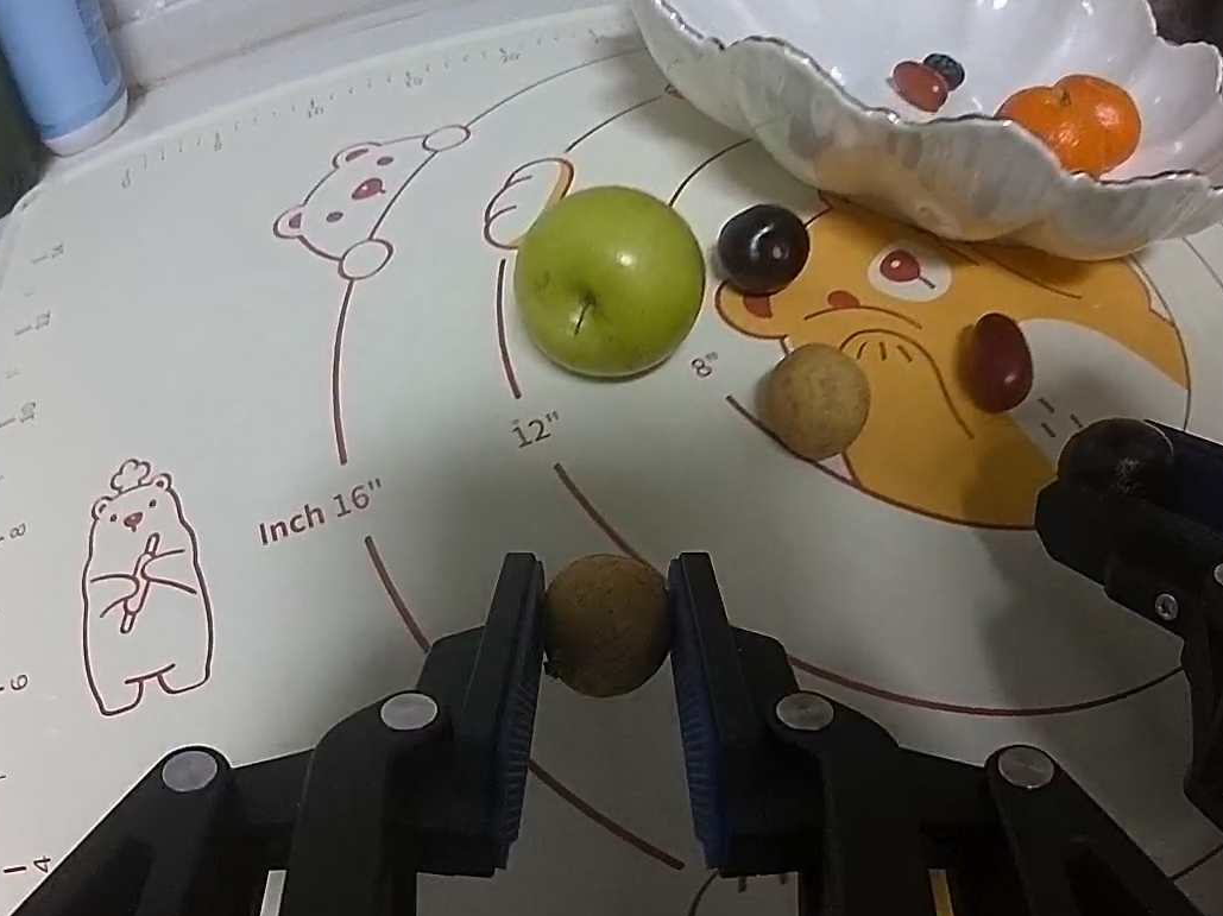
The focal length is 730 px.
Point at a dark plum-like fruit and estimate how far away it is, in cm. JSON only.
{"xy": [764, 248], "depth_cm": 20.3}
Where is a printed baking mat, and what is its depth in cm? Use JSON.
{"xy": [197, 320], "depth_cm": 21.8}
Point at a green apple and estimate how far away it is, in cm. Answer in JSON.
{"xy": [610, 278], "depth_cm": 16.9}
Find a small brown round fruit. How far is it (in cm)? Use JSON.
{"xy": [606, 629], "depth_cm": 10.5}
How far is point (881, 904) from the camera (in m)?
0.047
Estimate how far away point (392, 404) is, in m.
0.193
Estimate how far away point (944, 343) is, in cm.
20.5
